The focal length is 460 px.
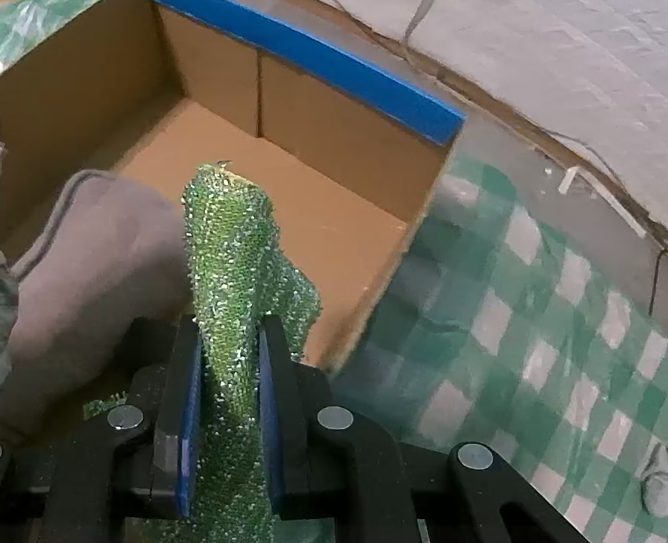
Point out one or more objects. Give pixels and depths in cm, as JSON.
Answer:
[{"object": "scrubber", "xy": [238, 329], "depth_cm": 10.5}, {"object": "grey cloth", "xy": [101, 269], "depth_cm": 23.0}]

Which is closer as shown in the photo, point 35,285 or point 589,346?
point 35,285

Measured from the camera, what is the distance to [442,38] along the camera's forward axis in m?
0.788

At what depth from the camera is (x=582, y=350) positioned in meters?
0.299

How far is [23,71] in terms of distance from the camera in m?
0.198

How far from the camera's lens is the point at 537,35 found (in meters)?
0.668

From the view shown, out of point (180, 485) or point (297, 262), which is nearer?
point (180, 485)

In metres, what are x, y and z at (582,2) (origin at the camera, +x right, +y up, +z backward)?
(0.427, 0.395, -0.567)

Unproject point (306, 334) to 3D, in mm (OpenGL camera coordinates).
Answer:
(-8, -20, -144)

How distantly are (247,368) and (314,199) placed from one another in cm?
21.9

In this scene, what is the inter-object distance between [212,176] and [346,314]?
0.612 ft

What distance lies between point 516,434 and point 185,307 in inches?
8.96

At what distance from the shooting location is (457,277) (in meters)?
0.291

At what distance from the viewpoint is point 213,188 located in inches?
4.26

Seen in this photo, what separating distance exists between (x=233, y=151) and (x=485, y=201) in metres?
0.185

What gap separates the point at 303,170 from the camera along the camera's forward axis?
0.317 metres

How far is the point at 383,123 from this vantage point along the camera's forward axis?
0.797 ft

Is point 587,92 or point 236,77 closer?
point 236,77
